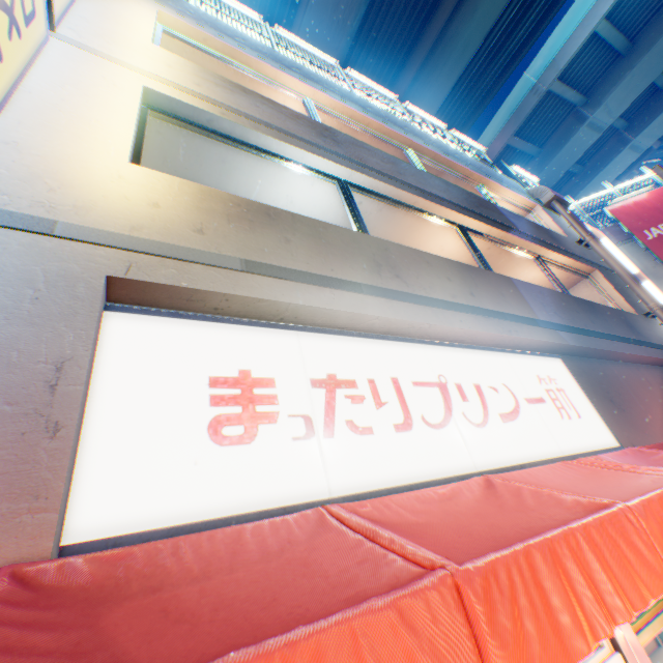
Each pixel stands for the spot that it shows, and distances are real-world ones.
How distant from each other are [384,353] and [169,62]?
15.8ft

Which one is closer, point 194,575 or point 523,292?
point 194,575

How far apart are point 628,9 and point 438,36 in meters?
11.7

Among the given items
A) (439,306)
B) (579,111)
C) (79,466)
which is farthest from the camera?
(579,111)

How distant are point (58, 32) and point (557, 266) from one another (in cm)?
1052

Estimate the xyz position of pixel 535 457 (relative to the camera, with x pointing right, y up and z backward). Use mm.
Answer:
(2182, -1349, -3553)

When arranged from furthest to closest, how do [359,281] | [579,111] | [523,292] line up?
[579,111]
[523,292]
[359,281]

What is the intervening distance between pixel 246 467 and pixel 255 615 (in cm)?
111

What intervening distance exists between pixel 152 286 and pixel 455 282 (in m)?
3.77

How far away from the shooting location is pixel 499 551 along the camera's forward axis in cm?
122

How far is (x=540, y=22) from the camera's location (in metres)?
19.5

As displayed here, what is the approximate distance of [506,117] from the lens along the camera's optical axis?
2367 cm

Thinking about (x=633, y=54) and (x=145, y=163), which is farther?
(x=633, y=54)

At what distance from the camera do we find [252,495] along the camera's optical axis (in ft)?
6.69

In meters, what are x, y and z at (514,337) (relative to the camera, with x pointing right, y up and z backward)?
(2.49, -0.08, -4.52)

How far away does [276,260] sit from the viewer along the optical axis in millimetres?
3090

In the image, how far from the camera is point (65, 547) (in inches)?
60.7

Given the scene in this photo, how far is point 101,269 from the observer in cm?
220

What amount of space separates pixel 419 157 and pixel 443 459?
8.12 meters

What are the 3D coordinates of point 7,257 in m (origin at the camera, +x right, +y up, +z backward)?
(-1.91, 0.44, -1.96)

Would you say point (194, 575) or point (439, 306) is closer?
point (194, 575)

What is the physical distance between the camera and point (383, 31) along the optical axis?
59.1 ft

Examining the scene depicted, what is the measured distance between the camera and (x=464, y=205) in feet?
23.1
